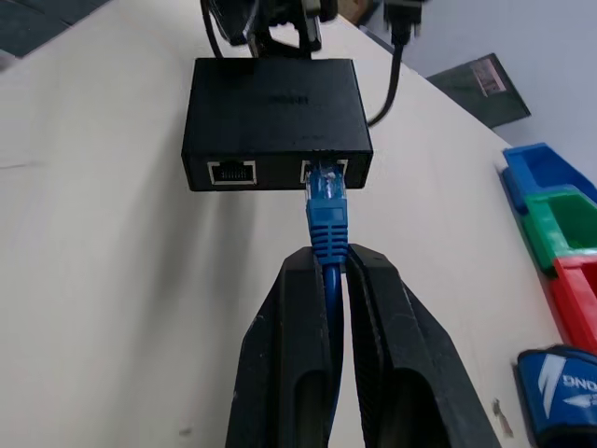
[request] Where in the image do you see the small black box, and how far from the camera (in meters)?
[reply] (277,120), 0.133 metres
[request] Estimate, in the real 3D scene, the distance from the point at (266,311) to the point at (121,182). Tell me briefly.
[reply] Somewhere around 0.169 metres.
